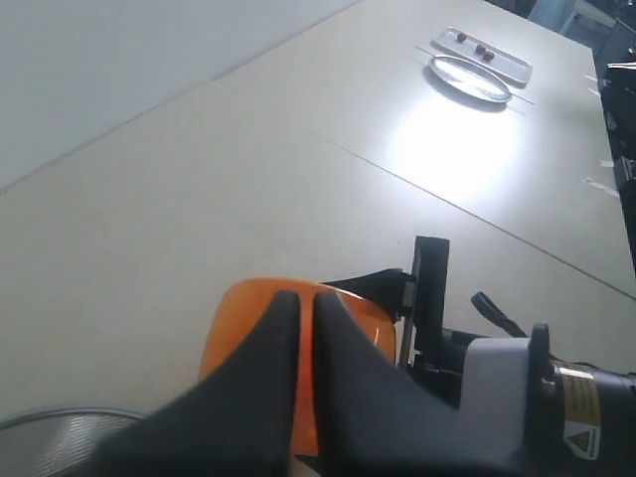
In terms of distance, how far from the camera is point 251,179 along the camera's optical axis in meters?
0.599

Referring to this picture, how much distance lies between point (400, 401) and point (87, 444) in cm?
27.2

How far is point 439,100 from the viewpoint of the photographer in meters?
0.913

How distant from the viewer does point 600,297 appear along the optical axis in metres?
0.616

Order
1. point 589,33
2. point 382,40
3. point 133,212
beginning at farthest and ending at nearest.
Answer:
point 589,33 > point 382,40 > point 133,212

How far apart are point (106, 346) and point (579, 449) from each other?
1.108 feet

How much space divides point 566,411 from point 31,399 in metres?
0.345

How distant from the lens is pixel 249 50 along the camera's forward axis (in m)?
0.804

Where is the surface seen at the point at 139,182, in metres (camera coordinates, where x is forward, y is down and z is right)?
(0.542, -0.037, -0.195)

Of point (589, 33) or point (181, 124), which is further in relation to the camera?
point (589, 33)

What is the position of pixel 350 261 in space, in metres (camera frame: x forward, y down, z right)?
(0.545, 0.051, 0.038)

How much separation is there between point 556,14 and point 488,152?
2336mm

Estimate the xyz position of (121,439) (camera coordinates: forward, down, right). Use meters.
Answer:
(0.056, 0.025, -0.022)

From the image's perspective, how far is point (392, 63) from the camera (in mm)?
982

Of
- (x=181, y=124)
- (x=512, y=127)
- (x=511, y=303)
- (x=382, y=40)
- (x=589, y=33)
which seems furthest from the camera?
(x=589, y=33)

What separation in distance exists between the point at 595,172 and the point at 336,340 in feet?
3.028

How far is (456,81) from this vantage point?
993mm

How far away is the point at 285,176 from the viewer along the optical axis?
0.623m

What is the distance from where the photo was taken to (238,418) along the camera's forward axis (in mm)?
63

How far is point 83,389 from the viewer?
14.53 inches

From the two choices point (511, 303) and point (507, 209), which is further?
point (507, 209)

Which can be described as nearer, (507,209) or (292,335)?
(292,335)

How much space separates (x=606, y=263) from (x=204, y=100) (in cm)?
60.0
